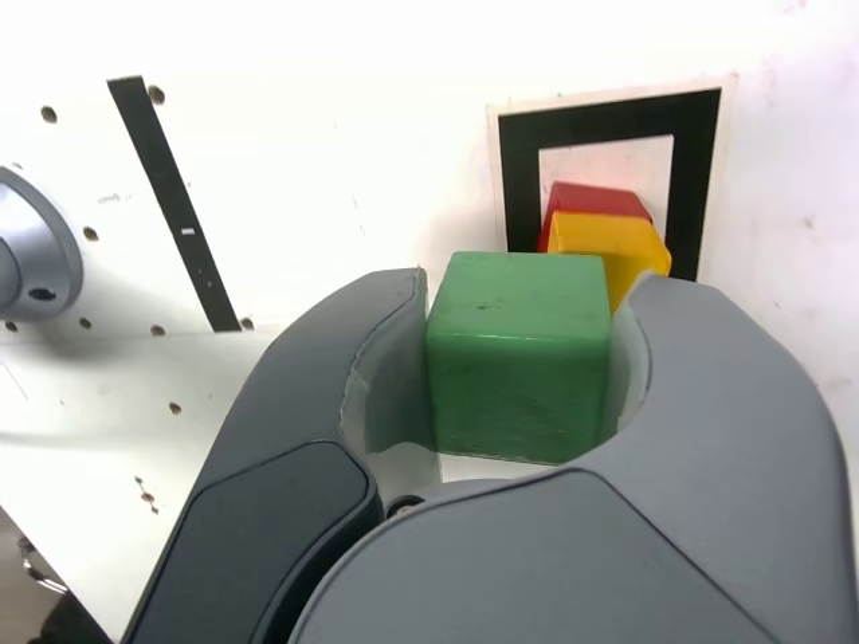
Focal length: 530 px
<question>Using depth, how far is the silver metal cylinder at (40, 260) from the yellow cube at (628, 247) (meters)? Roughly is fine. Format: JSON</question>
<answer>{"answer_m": 0.32}</answer>
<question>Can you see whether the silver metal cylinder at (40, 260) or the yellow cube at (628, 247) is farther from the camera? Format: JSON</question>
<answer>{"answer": "silver metal cylinder"}</answer>
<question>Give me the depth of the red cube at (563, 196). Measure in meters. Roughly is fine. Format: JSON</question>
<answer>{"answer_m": 0.24}</answer>
